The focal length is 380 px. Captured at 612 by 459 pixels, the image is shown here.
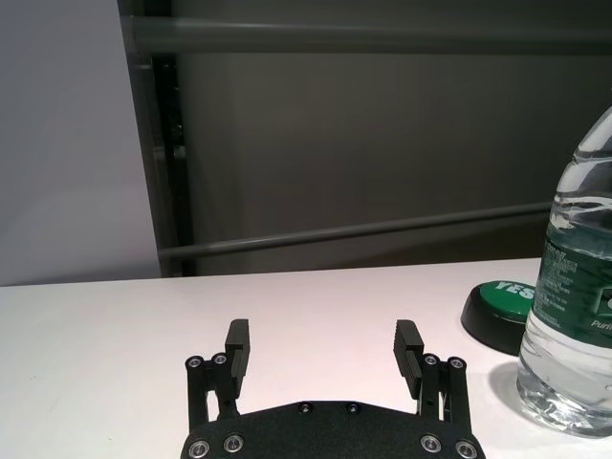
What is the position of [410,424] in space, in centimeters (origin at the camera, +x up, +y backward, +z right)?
(-5.1, -9.8, 2.8)

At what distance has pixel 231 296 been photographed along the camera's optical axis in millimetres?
426

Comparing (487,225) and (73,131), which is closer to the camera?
(73,131)

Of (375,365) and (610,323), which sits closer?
(610,323)

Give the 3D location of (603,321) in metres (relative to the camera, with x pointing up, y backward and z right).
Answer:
(-0.054, -0.216, 0.175)

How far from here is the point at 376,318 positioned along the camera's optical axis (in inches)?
15.00

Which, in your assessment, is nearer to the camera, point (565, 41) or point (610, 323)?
point (610, 323)

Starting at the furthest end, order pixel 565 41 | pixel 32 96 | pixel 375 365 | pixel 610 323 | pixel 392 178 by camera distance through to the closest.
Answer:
pixel 392 178, pixel 565 41, pixel 32 96, pixel 375 365, pixel 610 323

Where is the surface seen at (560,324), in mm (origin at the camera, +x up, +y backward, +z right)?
(-59, -229, 160)

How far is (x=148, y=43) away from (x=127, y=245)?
0.293m

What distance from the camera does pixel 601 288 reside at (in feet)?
0.690

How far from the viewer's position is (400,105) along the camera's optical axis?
89.0cm

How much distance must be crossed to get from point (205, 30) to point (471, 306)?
517mm

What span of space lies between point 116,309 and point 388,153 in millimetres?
719

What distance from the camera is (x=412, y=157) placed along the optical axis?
942 mm

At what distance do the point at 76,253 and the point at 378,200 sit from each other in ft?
2.281

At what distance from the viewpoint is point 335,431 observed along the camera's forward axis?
0.096 metres

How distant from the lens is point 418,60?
86.7cm

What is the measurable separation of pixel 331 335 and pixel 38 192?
0.373 meters

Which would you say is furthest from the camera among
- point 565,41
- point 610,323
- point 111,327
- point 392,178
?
point 392,178

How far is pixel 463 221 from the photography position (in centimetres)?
82.6

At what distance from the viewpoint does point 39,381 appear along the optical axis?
300 millimetres

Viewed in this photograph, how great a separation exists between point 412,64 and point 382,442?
0.919 metres
